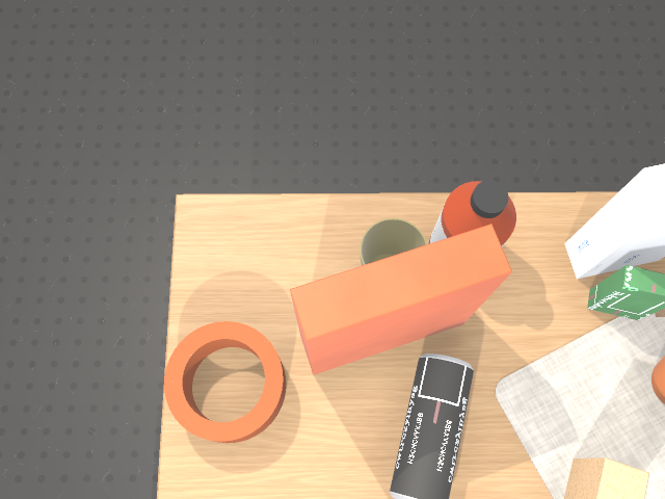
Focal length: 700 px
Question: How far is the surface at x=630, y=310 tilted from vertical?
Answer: approximately 0 degrees

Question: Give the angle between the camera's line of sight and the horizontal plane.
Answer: approximately 73 degrees

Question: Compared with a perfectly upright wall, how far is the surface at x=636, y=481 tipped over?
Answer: approximately 90 degrees

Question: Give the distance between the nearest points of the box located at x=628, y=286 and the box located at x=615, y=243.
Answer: approximately 1.4 cm

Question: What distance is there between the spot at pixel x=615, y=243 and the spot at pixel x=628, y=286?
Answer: approximately 4.0 cm

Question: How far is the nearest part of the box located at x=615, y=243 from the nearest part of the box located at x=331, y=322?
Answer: approximately 12.9 cm

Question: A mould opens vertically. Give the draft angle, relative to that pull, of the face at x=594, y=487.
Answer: approximately 1 degree

